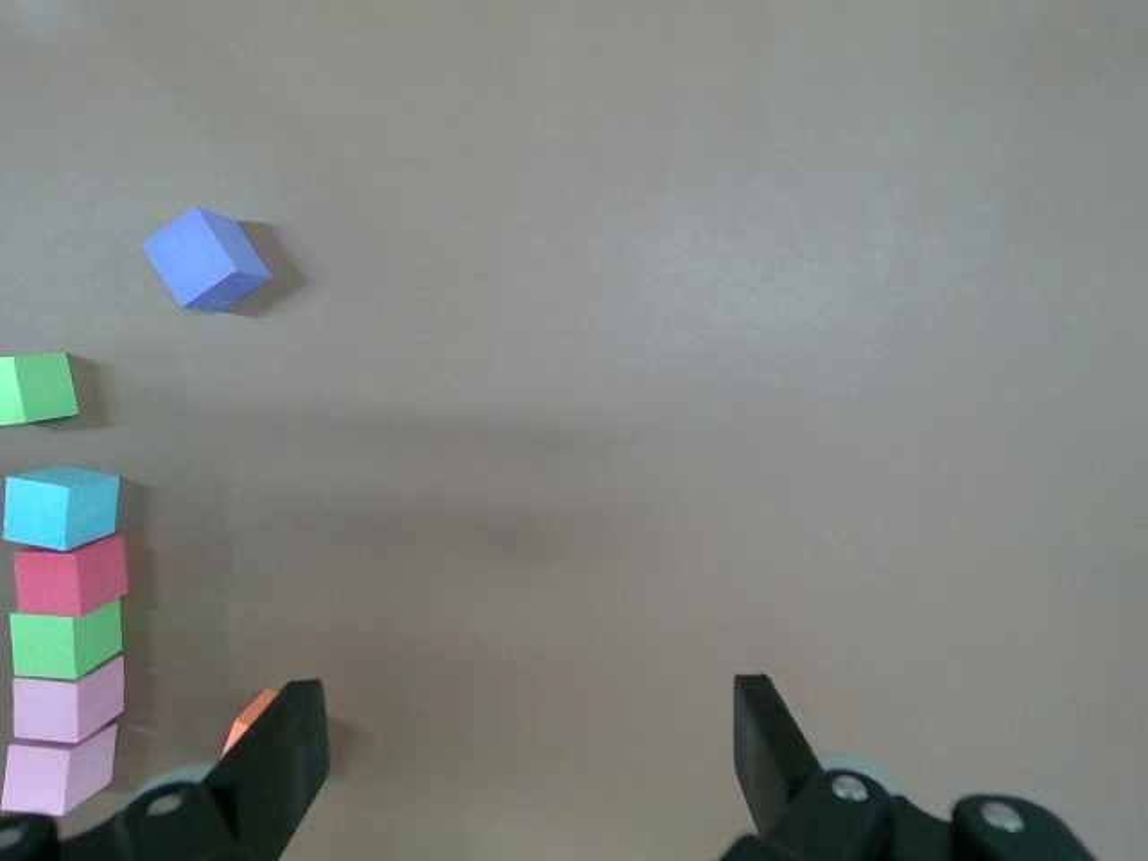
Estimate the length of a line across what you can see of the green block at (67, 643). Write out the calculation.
True span ~ 5.8 cm
Edges: (64, 618), (72, 678)
Apparent span = sqrt((72 - 64)**2 + (678 - 618)**2) = 61 px
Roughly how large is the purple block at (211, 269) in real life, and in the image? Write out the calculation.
True span ~ 8.1 cm
Edges: (179, 219), (234, 303)
Apparent span = sqrt((234 - 179)**2 + (303 - 219)**2) = 100 px
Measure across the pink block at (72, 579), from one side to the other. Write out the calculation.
True span ~ 6.2 cm
Edges: (68, 550), (77, 616)
Apparent span = sqrt((77 - 68)**2 + (616 - 550)**2) = 67 px
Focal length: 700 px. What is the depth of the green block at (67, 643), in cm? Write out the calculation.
Distance = focal length * true span / apparent span = 700 * 5.8 / 61 = 66.6 cm
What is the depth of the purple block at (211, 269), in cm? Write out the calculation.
Distance = focal length * true span / apparent span = 700 * 8.1 / 100 = 56.7 cm
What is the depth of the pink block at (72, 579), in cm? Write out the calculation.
Distance = focal length * true span / apparent span = 700 * 6.2 / 67 = 64.8 cm
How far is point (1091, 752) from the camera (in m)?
0.632
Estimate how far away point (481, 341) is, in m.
0.626
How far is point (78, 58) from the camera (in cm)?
62.0
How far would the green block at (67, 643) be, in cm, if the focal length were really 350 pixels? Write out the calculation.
Distance = focal length * true span / apparent span = 350 * 5.8 / 61 = 33.3 cm
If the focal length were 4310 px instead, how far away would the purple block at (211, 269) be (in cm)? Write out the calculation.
Distance = focal length * true span / apparent span = 4310 * 8.1 / 100 = 349.1 cm
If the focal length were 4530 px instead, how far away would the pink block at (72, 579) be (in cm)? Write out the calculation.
Distance = focal length * true span / apparent span = 4530 * 6.2 / 67 = 419.2 cm
